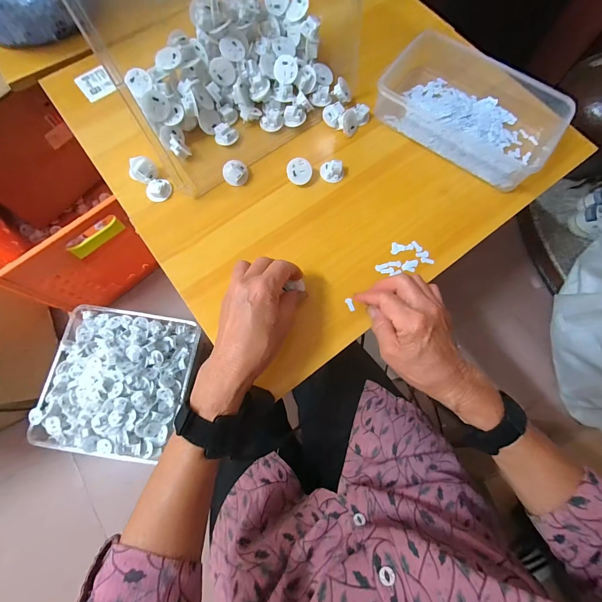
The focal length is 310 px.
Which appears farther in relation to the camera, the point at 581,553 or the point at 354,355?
the point at 354,355

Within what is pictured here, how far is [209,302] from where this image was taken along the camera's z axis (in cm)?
37.4

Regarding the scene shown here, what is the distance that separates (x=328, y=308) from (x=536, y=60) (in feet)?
3.492

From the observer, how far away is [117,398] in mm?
630

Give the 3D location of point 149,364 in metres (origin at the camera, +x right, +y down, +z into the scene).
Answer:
(-0.333, 0.140, 0.679)

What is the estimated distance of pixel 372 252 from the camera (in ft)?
1.299

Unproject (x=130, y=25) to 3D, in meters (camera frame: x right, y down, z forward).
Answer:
(-0.322, -0.521, 0.586)

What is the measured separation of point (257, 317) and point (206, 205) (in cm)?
21.7

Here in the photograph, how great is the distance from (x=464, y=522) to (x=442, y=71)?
2.034 ft

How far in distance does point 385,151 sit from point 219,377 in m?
0.379

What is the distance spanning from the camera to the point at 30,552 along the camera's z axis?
41.54 inches

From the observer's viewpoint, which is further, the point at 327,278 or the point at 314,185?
the point at 314,185

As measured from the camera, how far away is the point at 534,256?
0.955m

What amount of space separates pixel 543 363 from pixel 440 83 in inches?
30.67

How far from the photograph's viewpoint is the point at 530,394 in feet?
2.670

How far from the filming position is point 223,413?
0.260 meters

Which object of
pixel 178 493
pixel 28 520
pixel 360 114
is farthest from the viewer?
pixel 28 520

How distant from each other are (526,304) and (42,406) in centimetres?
125.5

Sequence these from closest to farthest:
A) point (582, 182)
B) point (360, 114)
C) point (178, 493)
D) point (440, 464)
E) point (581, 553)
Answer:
point (178, 493) < point (581, 553) < point (440, 464) < point (360, 114) < point (582, 182)

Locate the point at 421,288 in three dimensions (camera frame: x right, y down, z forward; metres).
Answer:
(0.129, -0.013, 0.330)

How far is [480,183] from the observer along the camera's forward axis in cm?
42.3

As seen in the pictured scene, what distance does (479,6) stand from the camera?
0.903 m

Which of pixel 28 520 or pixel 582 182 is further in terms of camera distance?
pixel 28 520
